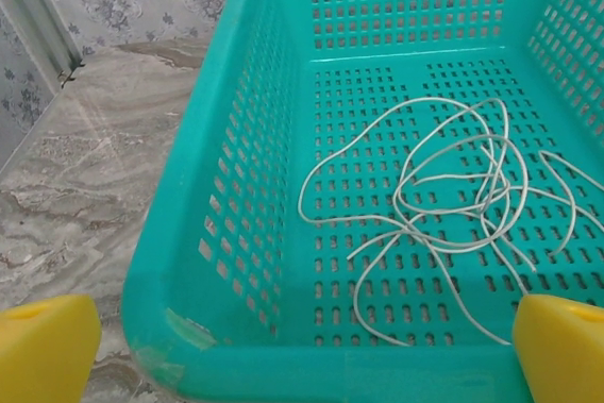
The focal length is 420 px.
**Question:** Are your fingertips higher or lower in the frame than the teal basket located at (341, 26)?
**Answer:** Lower.

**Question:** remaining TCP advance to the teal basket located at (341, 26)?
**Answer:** 310 millimeters.

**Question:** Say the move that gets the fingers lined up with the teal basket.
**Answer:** 33 millimeters to the right; 22 millimeters up.

